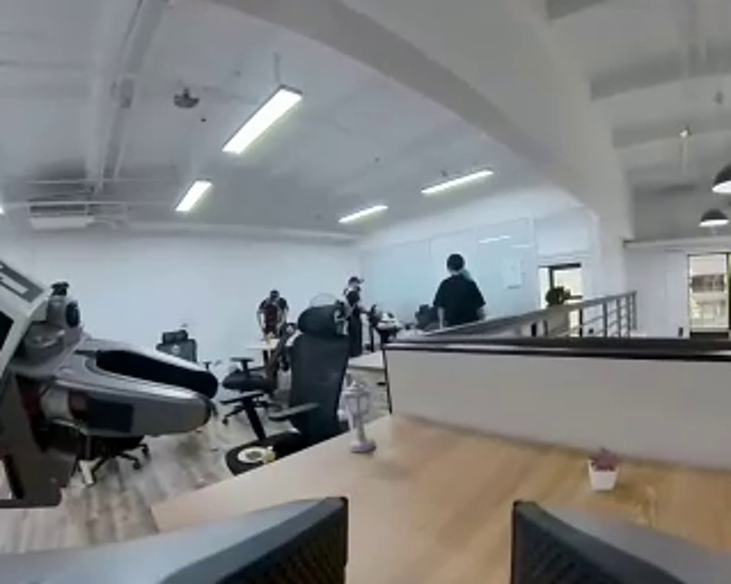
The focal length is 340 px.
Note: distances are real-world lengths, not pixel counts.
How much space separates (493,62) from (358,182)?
5286mm

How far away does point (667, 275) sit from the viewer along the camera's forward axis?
478.1 centimetres

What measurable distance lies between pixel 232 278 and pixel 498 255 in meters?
4.623

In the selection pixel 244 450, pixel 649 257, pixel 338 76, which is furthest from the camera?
pixel 649 257

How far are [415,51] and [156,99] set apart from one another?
138.26 inches

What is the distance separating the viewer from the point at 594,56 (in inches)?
117.34

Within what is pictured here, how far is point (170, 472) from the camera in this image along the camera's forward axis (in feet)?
8.369

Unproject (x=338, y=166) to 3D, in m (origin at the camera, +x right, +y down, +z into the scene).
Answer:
(-0.507, -2.206, 6.006)

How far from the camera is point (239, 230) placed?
6271mm

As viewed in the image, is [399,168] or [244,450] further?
[399,168]

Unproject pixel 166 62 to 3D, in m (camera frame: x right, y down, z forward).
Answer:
(-1.970, -2.230, 2.925)

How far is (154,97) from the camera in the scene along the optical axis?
3.403 metres

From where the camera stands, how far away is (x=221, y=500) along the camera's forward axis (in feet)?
2.242

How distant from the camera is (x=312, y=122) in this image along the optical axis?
4.592 metres

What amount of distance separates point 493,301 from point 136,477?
5247 millimetres

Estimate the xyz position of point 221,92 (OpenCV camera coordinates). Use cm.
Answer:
(-165.7, -224.5, 362.4)

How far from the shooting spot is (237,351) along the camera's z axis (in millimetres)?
5983

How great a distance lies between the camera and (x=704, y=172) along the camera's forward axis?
4.385 m

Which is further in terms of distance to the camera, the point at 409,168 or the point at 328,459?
the point at 409,168

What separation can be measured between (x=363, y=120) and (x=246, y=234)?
3.069 meters

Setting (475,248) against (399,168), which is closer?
(475,248)

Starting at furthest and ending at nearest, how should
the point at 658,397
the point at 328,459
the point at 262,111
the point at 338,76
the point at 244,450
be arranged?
1. the point at 338,76
2. the point at 262,111
3. the point at 244,450
4. the point at 328,459
5. the point at 658,397

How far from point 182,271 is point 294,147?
2705mm
